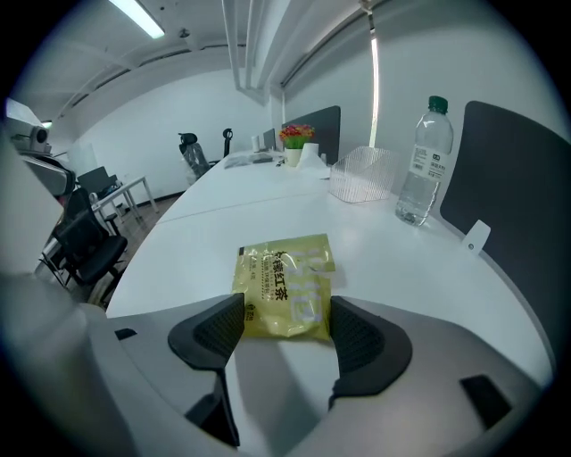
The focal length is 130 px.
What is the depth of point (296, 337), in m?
0.088
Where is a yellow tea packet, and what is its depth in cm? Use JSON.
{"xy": [284, 286], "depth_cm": 8.1}
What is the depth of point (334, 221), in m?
0.211
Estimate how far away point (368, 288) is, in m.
0.116
